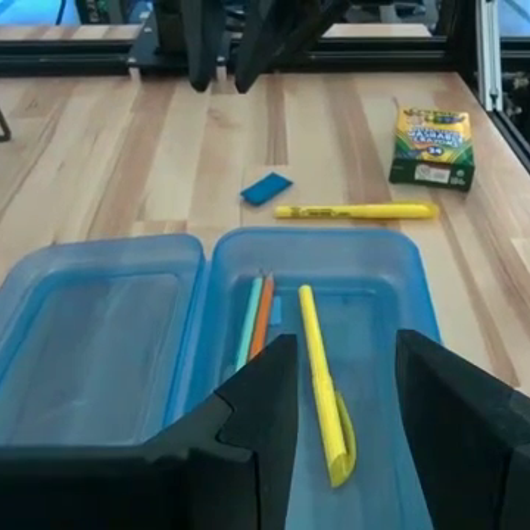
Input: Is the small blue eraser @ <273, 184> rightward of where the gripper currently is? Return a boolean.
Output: false
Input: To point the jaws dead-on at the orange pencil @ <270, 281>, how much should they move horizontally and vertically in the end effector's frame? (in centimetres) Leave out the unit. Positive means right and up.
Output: -3.4, -7.1
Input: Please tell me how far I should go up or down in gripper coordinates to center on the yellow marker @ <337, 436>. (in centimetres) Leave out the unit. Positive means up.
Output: -11.5
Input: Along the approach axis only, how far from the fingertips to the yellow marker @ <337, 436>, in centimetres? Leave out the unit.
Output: 11.3
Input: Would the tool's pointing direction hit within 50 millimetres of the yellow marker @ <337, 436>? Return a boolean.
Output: false
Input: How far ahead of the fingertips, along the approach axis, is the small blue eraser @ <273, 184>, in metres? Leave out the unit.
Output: 0.339
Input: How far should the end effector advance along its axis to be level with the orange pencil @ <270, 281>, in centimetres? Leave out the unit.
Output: 22.5
